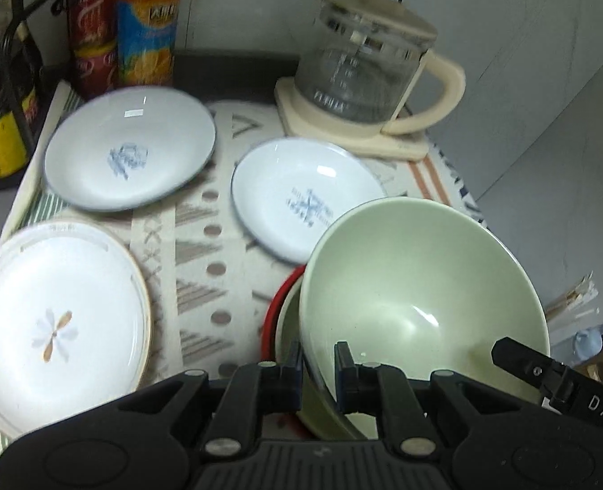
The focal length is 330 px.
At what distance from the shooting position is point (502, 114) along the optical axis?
0.704 m

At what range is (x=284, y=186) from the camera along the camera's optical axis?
37.6cm

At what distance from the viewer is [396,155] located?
0.454 meters

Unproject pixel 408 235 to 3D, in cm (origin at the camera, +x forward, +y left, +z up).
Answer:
(20.4, -6.8, 0.7)

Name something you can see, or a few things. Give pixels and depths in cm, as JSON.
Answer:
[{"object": "table", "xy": [217, 249], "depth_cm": 31.6}, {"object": "red dish", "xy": [275, 312], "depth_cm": 21.6}]

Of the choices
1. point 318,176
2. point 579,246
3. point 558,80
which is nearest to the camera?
point 318,176

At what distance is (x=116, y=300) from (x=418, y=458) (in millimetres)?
271

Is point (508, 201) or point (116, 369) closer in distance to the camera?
point (116, 369)

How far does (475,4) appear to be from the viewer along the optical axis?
0.420 m

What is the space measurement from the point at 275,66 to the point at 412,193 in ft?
0.958

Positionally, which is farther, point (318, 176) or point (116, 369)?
point (318, 176)

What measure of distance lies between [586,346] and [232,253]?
2.447 feet

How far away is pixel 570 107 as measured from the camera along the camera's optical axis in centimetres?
67.4

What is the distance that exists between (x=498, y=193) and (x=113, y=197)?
1.118 metres

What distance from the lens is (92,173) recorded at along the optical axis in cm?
32.1

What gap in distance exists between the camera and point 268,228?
1.118 ft

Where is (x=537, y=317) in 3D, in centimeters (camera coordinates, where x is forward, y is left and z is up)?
(16.2, -14.4, -4.2)

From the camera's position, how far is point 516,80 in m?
0.598
